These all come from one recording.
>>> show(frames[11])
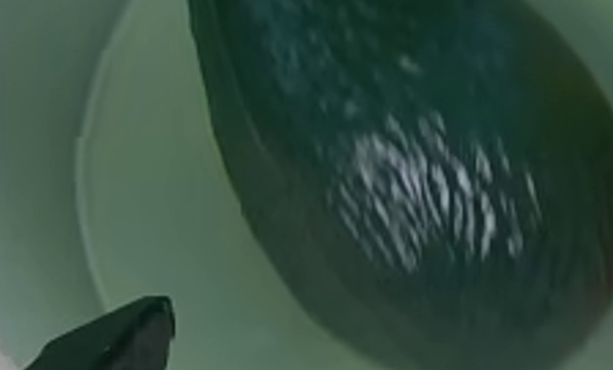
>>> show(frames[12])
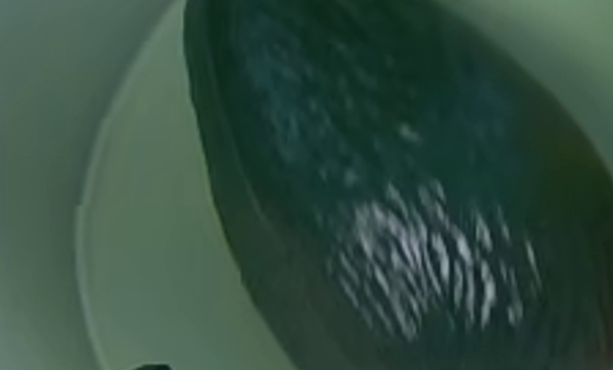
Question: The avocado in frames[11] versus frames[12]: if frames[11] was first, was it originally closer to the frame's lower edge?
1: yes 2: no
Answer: 2

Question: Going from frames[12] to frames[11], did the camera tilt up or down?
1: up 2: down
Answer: 2

